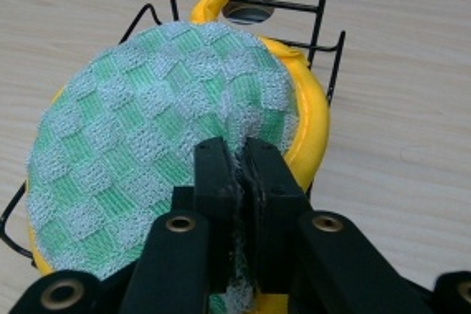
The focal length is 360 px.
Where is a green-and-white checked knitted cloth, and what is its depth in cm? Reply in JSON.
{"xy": [190, 85], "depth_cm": 12.5}
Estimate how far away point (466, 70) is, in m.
0.27
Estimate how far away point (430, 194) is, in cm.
22.0
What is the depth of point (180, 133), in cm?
11.6
